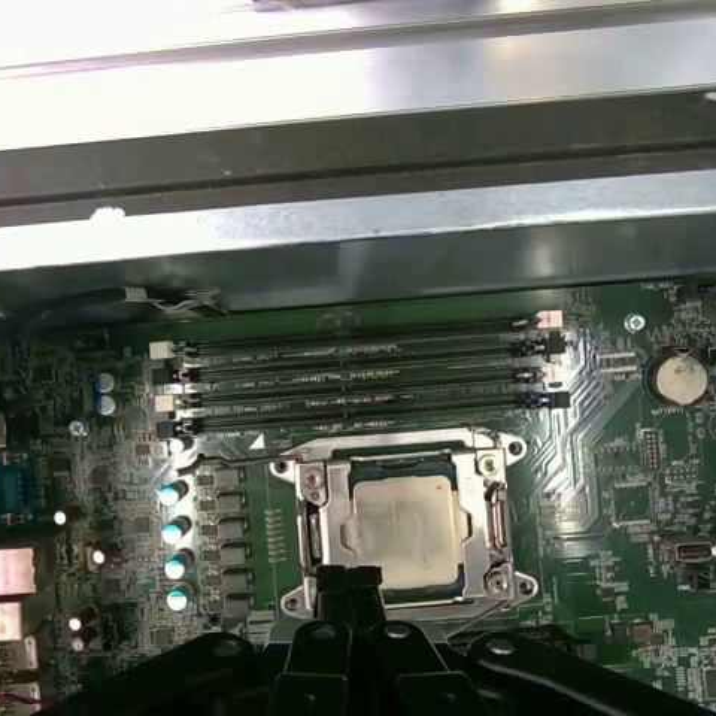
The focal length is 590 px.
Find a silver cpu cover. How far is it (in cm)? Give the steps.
Location: (407, 503)
Edges: (299, 537), (509, 520)
Span in the image = √((509 - 299)² + (537 - 520)²) = 211 px
Real span ≈ 8.2 cm
Distance from the camera = focal length · real span / span in the image = 590 · 8.2 / 211 = 22.9 cm
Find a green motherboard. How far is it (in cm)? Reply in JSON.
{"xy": [636, 521], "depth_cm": 23.5}
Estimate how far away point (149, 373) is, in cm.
24.0
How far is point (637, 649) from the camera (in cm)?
23.4
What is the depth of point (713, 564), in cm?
23.4
